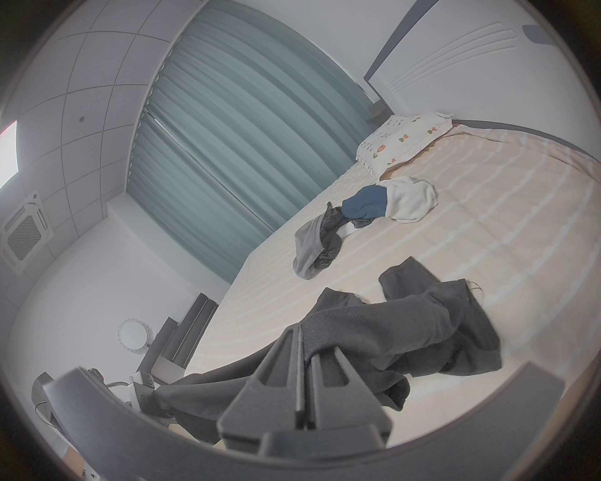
In camera coordinates, the point at (430, 224) has a depth of 1 ft.
The camera depth at the point at (240, 142) is 5 ft.
By my estimate, the point at (240, 205) is 6 ft from the camera.
Of the point at (187, 343) and the point at (153, 225), the one farther from the camera is the point at (153, 225).
